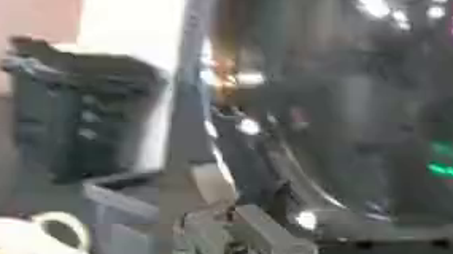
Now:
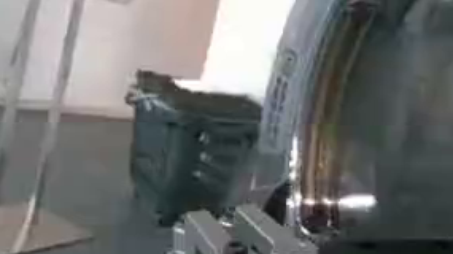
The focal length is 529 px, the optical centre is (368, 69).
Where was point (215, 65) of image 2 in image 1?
[89, 27]
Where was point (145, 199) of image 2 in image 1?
[35, 161]
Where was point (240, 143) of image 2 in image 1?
[126, 99]
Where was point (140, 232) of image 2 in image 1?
[34, 190]
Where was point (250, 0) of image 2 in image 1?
out of view
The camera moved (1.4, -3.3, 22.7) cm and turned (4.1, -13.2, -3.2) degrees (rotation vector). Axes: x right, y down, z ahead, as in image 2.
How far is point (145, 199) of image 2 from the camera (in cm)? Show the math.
Same point in image 1: (35, 161)
Lens distortion: too large to triangulate
Estimated depth ≈ 168.5 cm
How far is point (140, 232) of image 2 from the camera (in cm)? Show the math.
Same point in image 1: (34, 190)
Lens distortion: too large to triangulate
Estimated depth ≈ 153.7 cm
